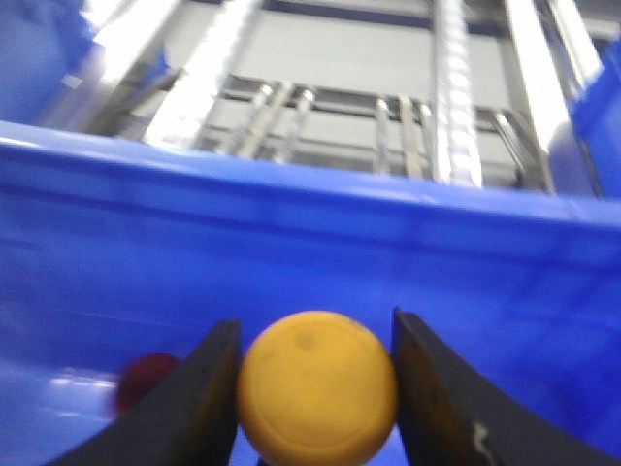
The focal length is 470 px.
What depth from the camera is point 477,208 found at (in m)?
0.21

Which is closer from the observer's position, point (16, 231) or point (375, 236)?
point (375, 236)

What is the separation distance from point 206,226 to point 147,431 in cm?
17.3

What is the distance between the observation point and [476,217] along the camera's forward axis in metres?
0.21

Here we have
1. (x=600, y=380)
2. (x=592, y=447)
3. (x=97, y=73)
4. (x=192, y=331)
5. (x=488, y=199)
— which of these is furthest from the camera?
(x=97, y=73)

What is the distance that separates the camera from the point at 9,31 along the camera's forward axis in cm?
39.4

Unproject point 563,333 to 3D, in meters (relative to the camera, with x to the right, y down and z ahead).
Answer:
(0.136, 0.060, 0.262)

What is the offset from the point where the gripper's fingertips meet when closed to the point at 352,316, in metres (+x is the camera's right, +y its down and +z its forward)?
(0.022, 0.024, 0.163)

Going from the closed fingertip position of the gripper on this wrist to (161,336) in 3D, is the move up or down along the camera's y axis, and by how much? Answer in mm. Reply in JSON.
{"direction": "down", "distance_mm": 44}

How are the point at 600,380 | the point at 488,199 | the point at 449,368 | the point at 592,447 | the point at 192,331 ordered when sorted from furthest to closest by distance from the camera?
the point at 192,331 → the point at 600,380 → the point at 488,199 → the point at 449,368 → the point at 592,447

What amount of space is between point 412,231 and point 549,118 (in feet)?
1.08

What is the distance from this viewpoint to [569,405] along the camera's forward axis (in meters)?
0.29

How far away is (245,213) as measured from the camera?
0.23 meters

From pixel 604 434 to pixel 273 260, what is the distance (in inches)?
7.88

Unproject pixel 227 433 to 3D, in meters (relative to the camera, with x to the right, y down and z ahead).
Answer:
(-0.017, 0.042, 0.095)

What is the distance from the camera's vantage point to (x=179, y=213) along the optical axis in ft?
0.77

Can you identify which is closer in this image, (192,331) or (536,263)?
(536,263)

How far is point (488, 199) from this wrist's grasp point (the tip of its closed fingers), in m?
0.13

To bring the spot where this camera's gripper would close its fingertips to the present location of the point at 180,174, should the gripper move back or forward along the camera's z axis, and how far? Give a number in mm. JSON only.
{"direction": "forward", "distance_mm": 98}

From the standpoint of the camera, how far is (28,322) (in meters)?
0.33

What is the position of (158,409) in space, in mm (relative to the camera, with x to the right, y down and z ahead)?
(-25, 30, 77)

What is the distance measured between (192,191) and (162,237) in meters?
0.04

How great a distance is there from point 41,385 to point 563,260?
0.31 metres

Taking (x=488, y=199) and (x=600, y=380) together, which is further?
(x=600, y=380)

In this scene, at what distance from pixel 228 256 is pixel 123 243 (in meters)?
0.06

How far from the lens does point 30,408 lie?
292mm

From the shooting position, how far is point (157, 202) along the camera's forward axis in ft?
0.76
